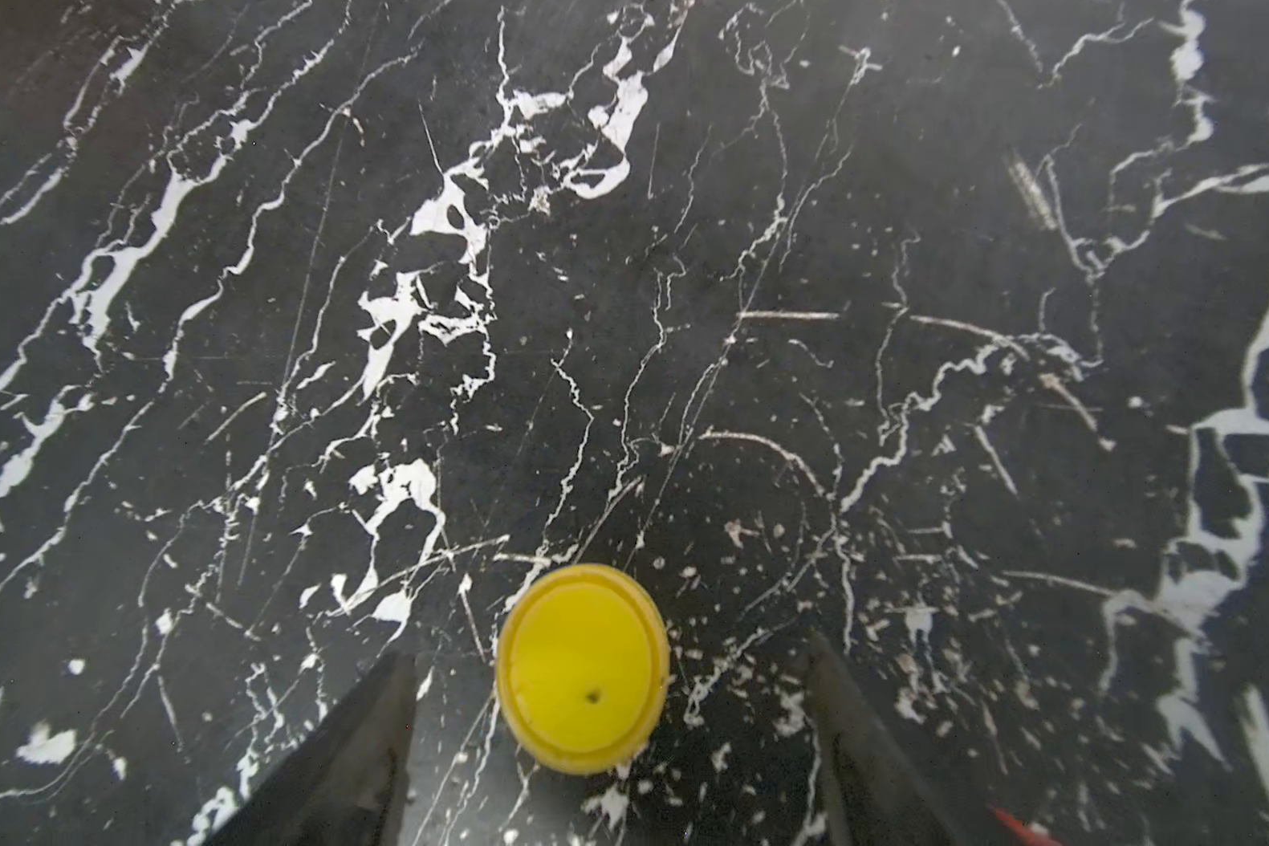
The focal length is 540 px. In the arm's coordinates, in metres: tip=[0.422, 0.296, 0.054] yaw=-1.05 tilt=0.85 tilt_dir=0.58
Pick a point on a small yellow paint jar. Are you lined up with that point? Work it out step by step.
Small yellow paint jar: at (582, 667)
Going straight down, the gripper lands at: (620, 674)
Error right in the picture ≈ -0.008 m
Error up in the picture ≈ 0.001 m
Picture right, in the arm's axes = (cos(yaw), sin(yaw)) = (cos(-1.05), sin(-1.05)) = (0.498, -0.867)
Picture up, in the arm's axes = (-sin(yaw), cos(yaw)) = (0.867, 0.498)
Move = error right * picture right + error up * picture up = -0.008 * (0.498, -0.867) + 0.001 * (0.867, 0.498) = (-0.003, 0.007) m
New position = tip + move = (0.422, 0.296) + (-0.003, 0.007) = (0.419, 0.303) m
Distance to move = sqrt((-0.003)^2 + 0.007^2) = 0.008 m
Lined up (within 0.02 m)? 0.008 < 0.02, so yes
